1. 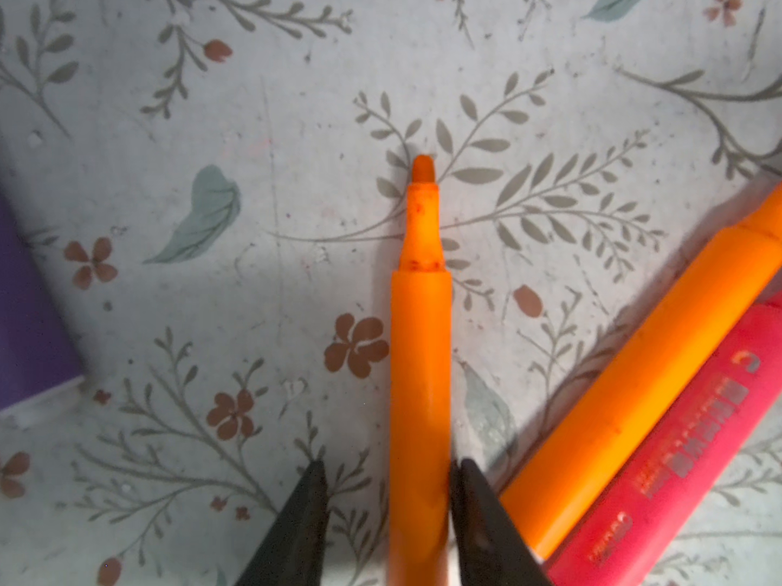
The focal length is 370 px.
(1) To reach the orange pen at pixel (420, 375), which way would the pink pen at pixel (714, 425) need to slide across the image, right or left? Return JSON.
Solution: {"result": "left"}
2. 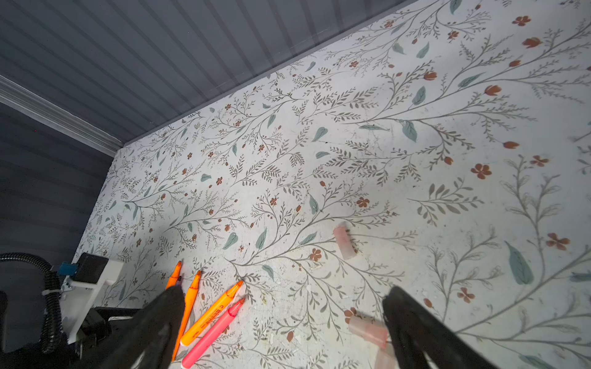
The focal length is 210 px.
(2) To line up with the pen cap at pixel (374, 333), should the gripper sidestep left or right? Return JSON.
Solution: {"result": "right"}
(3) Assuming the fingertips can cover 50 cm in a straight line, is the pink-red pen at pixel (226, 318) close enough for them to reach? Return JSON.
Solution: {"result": true}
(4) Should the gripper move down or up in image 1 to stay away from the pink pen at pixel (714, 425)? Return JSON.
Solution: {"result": "down"}
